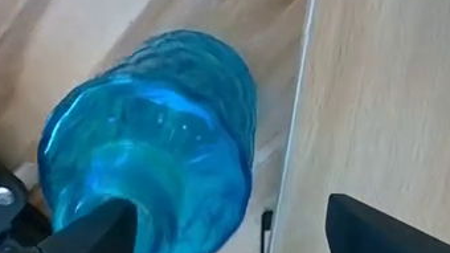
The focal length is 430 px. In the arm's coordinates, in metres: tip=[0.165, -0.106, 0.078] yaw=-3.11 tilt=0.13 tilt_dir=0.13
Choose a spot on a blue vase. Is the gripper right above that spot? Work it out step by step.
Blue vase: at (147, 142)
Where the gripper would land: (240, 193)
Gap right in the picture ≈ -0.023 m
Gap up in the picture ≈ 0.018 m
Picture right, in the arm's axes = (cos(yaw), sin(yaw)) = (cos(-3.11), sin(-3.11)) = (-1.000, -0.032)
Picture up, in the arm's axes = (-sin(yaw), cos(yaw)) = (0.032, -1.000)
Move = gap right × picture right + gap up × picture up = -0.023 × (-1.000, -0.032) + 0.018 × (0.032, -1.000) = (0.024, -0.017) m
Target = tip + move = (0.165, -0.106) + (0.024, -0.017) = (0.189, -0.123) m
Distance to move = √(0.024² + (-0.017)²) = 0.029 m
Lined up (within 0.02 m)? 0.029 ≥ 0.02, so no
